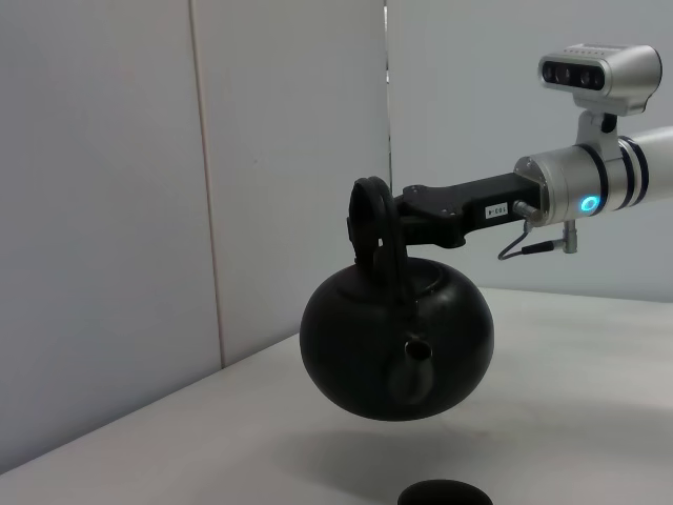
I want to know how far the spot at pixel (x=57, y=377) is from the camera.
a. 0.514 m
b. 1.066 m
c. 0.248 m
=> a. 0.514 m
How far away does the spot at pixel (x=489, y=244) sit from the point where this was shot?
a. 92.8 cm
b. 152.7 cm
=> a. 92.8 cm
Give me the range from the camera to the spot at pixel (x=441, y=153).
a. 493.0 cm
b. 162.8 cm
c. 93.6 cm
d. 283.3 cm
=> c. 93.6 cm
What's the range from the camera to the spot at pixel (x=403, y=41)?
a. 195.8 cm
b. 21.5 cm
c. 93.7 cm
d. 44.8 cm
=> c. 93.7 cm
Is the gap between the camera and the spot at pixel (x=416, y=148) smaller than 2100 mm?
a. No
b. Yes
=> b. Yes
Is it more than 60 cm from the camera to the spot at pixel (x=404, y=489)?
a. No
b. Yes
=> a. No
